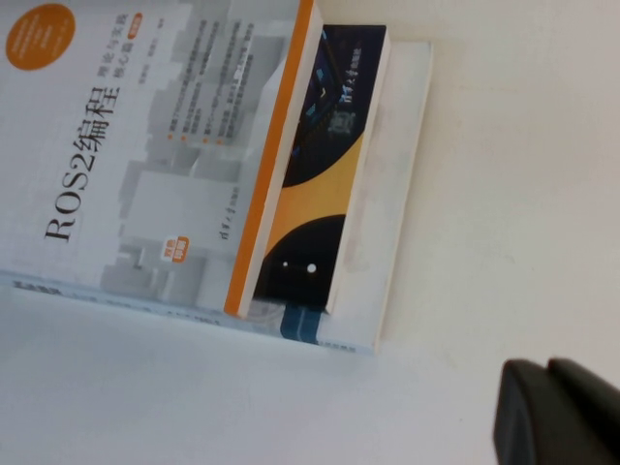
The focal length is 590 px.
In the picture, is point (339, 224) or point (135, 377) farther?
point (135, 377)

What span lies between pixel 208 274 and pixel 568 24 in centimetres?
27.5

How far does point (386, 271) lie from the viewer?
12.61 inches

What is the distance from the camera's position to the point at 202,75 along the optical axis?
0.340 meters

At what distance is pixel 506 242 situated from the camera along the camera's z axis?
337 mm

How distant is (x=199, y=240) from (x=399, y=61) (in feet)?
0.541

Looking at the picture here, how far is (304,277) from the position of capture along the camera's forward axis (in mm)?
310

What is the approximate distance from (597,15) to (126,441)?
0.387m

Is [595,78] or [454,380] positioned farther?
[595,78]

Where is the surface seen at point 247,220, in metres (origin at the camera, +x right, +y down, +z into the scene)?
(-0.032, -0.013, 0.306)

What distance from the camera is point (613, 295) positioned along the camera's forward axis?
317 millimetres

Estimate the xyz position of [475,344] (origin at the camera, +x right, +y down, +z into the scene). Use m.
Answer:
(0.091, 0.054, 0.322)

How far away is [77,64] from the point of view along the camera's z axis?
0.363 m

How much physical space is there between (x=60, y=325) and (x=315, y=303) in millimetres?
174

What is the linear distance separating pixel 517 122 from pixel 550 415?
30.0 cm

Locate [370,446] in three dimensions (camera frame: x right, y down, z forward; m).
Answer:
(0.033, 0.107, 0.315)

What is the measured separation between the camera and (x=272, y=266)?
1.033 ft

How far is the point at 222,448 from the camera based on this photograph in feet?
1.078

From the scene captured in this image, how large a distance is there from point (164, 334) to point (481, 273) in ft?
0.627

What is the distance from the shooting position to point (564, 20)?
0.377 m
